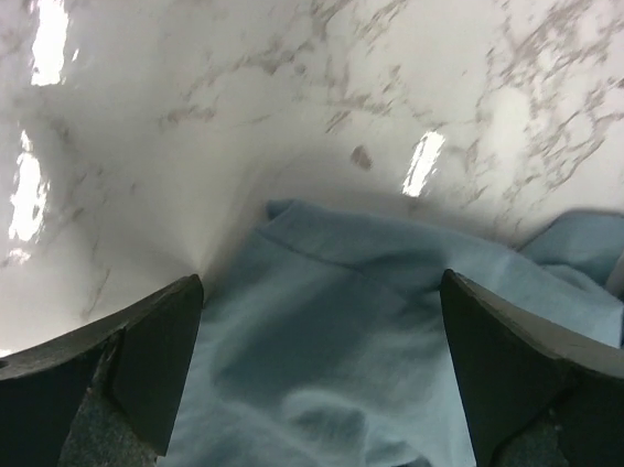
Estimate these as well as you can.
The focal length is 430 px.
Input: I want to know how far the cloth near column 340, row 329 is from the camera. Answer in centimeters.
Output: Approximately 15.7 centimeters
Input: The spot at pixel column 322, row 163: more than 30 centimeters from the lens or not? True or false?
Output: False
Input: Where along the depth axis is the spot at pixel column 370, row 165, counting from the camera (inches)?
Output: Approximately 6.2 inches
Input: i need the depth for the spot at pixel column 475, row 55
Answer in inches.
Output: Approximately 6.0 inches
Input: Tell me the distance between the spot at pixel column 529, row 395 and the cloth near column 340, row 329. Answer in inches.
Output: Approximately 3.1 inches
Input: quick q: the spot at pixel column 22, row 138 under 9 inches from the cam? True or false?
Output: True
